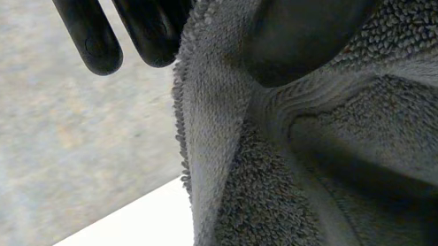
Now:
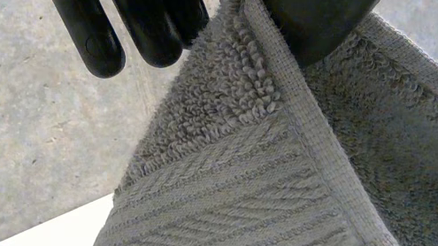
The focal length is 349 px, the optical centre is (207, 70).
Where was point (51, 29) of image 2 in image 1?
hidden
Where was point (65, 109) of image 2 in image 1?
[157, 84]
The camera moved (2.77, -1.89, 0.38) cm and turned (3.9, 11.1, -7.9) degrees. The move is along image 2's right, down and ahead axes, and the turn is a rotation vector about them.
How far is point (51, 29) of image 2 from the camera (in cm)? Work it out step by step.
Match in image 1: hidden, so can't triangulate
Depth by eye: about 56.0 cm
